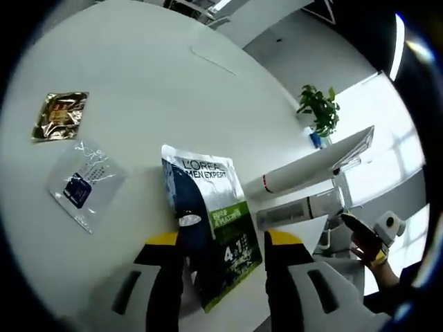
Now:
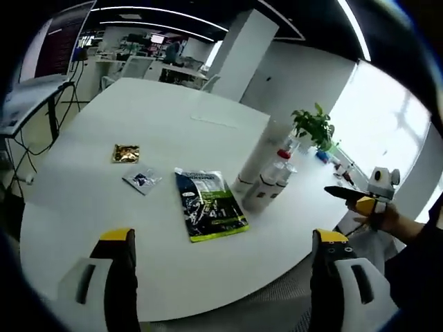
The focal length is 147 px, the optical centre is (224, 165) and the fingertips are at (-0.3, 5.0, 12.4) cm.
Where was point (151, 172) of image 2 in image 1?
[99, 165]
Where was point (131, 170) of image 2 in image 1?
[61, 164]
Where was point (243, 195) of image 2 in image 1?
[261, 208]
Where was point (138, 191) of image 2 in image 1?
[76, 222]
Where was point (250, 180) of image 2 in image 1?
[279, 190]
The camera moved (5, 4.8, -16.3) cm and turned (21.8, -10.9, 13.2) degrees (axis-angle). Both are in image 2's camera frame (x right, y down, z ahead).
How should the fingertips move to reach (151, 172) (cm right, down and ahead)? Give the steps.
In image 1: (99, 165)
Lens distortion: large, but it mostly cancels out here
Without the rotation = (99, 165) rotated by (-21.8, 10.9, -13.2) degrees = (140, 245)
Disparity in y = 245 − 172 = 73 px
Pixels from centre = 245 − 165 = 80 px
Depth = (focal length × move down − pixels from centre × move ahead) / disparity = (147 × 4.8 − 80 × (-16.3)) / 73 = (705.6 − (-1304)) / 73 = 2009.6 / 73 = 27.5 cm
Right of the camera ≈ -15.0 cm
Down from the camera ≈ 1.3 cm
From the fingertips = (right, down, depth) − fingertips = (-15.0, 1.3, 27.5) − (-0.3, 5.0, 12.4) = (-14.7, -3.7, 15.1) cm
Is that point where the fingertips would close? no
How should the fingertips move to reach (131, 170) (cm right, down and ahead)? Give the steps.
In image 1: (61, 164)
Lens distortion: large, but it mostly cancels out here
Without the rotation = (61, 164) rotated by (-21.8, 10.9, -13.2) degrees = (109, 251)
Disparity in y = 251 − 170 = 81 px
Pixels from centre = 251 − 165 = 86 px
Depth = (focal length × move down − pixels from centre × move ahead) / disparity = (147 × 4.8 − 86 × (-16.3)) / 81 = (705.6 − (-1401.8)) / 81 = 2107.4 / 81 = 26.0 cm
Right of the camera ≈ -19.3 cm
Down from the camera ≈ 1.0 cm
From the fingertips = (right, down, depth) − fingertips = (-19.3, 1.0, 26.0) − (-0.3, 5.0, 12.4) = (-19.0, -4.0, 13.6) cm
Is that point where the fingertips would close? no
